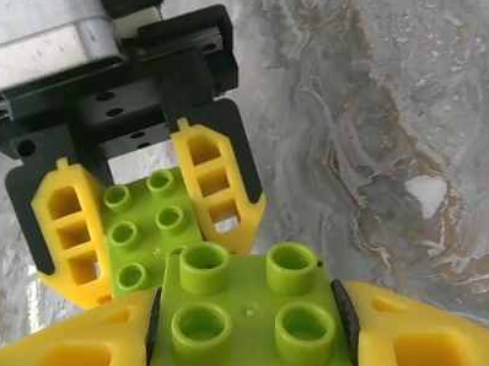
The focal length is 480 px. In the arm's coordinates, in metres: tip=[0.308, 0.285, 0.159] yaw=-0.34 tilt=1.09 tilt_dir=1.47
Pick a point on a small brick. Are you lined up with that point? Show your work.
Small brick: pixel (251, 322)
Where the gripper would land, going straight down: (247, 313)
Gap right in the image ≈ 0.007 m
Gap up in the image ≈ -0.005 m
Image right, in the arm's axes = (cos(yaw), sin(yaw)) = (cos(-0.34), sin(-0.34)) = (0.943, -0.333)
Image up, in the arm's axes = (-sin(yaw), cos(yaw)) = (0.333, 0.943)
Move = gap right * image right + gap up * image up = 0.007 * (0.943, -0.333) + (-0.005) * (0.333, 0.943) = (0.005, -0.007) m
New position = tip + move = (0.308, 0.285) + (0.005, -0.007) = (0.313, 0.278) m
Length of the move = sqrt(0.005^2 + (-0.007)^2) = 0.009 m
Lined up (within 0.02 m)? 0.009 < 0.02, so yes
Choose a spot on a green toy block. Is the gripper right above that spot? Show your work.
Green toy block: pixel (143, 227)
Where the gripper would land, going straight down: (247, 313)
Gap right in the image ≈ -0.054 m
Gap up in the image ≈ 0.041 m
Image right, in the arm's axes = (cos(yaw), sin(yaw)) = (cos(-0.34), sin(-0.34)) = (0.943, -0.333)
Image up, in the arm's axes = (-sin(yaw), cos(yaw)) = (0.333, 0.943)
Move = gap right * image right + gap up * image up = -0.054 * (0.943, -0.333) + 0.041 * (0.333, 0.943) = (-0.037, 0.057) m
New position = tip + move = (0.308, 0.285) + (-0.037, 0.057) = (0.271, 0.342) m
Length of the move = sqrt((-0.037)^2 + 0.057^2) = 0.068 m
Lined up (within 0.02 m)? 0.068 >= 0.02, so no
